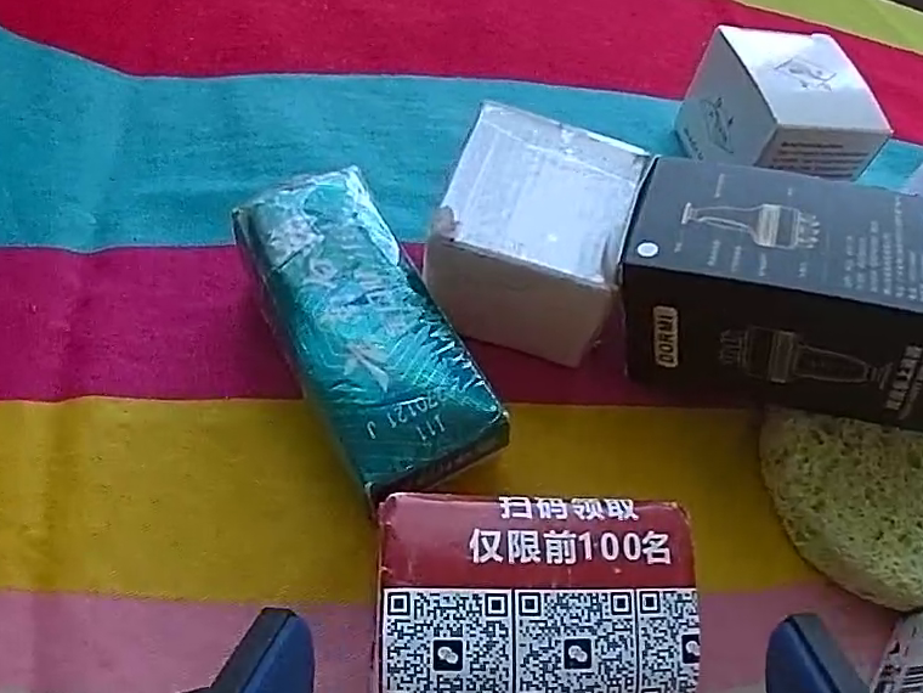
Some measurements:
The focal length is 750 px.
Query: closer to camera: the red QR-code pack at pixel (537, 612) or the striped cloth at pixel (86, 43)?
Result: the red QR-code pack
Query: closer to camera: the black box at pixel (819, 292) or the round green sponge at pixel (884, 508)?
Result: the black box
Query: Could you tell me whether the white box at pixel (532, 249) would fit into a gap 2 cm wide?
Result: no
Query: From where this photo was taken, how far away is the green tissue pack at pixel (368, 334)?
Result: about 14 cm
